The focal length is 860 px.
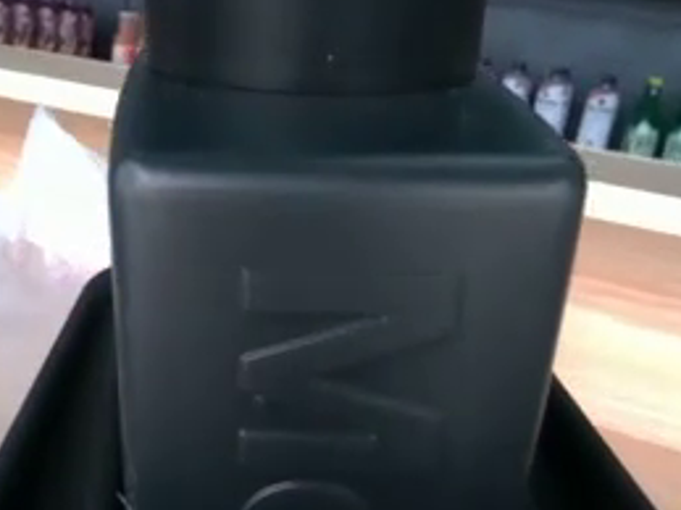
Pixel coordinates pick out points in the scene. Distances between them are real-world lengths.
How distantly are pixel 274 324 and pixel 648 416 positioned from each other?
1.799 ft

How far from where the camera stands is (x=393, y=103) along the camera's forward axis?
0.073m

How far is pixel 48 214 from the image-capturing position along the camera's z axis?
1.012ft

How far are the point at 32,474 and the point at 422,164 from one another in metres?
0.050

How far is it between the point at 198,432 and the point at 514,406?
0.026m

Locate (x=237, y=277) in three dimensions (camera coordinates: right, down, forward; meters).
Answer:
(-0.008, 0.002, 0.065)

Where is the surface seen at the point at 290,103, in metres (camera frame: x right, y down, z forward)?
(-0.004, -0.012, 0.070)

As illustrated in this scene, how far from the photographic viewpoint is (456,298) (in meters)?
0.067

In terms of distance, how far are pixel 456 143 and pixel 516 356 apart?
18 mm

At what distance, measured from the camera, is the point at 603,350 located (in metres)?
0.572

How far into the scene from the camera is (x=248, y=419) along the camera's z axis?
0.226ft

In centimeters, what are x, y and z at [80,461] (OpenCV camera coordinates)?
(-2.7, 2.2, 8.6)

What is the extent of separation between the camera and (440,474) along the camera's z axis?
7.3 centimetres

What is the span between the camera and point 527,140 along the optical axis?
0.229 ft

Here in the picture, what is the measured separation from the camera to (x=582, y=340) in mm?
573

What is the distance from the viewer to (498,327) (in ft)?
0.227
